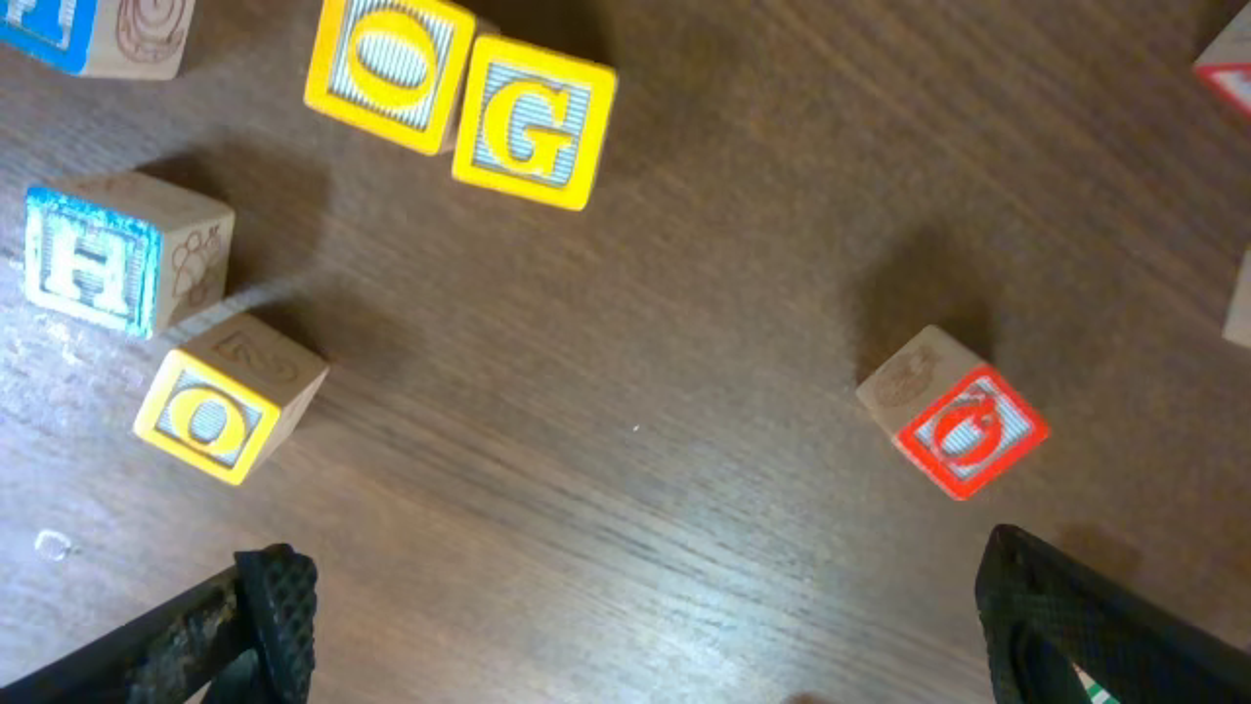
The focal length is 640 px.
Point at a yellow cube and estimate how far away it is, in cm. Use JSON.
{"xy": [540, 94], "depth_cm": 13.8}
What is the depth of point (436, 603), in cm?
22.9
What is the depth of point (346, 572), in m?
0.225
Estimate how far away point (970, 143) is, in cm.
17.2
